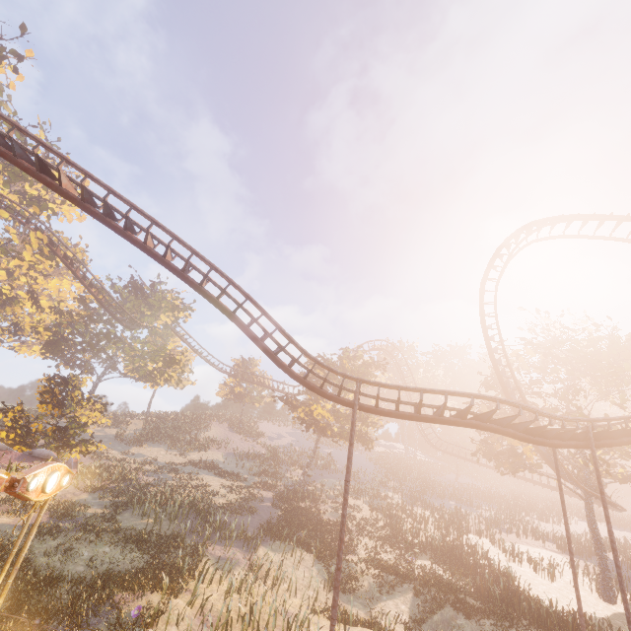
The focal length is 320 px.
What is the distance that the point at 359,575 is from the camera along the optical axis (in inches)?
727

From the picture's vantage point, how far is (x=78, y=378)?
20.1m

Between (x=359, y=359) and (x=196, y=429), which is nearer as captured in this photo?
(x=359, y=359)

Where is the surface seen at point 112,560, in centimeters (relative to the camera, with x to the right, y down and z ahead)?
(-917, 1109, 1428)

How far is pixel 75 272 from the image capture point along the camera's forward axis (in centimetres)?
3127

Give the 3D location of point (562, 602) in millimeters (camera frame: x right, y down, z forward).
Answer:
(15424, 17948, 19703)

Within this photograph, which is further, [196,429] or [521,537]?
[196,429]

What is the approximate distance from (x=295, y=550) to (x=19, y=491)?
18967 mm

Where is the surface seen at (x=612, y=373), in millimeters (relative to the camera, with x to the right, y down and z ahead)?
(22038, 4276, 23391)

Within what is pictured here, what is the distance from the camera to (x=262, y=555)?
1852 cm

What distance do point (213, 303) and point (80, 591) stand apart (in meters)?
11.9

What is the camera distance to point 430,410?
69812 millimetres

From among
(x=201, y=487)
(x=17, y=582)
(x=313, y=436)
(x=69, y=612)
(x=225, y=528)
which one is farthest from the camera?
(x=313, y=436)

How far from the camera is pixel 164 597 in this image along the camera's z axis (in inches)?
461

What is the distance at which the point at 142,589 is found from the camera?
12477mm

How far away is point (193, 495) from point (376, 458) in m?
37.5

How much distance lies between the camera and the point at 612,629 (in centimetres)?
1622

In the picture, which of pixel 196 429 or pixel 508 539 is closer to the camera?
pixel 508 539

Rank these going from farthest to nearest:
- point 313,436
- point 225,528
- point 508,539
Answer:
point 313,436 > point 508,539 > point 225,528

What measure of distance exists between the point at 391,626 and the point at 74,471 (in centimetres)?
1642

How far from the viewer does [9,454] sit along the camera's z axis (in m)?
9.05

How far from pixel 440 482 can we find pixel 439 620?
3656cm

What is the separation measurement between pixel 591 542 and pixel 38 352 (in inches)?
2680
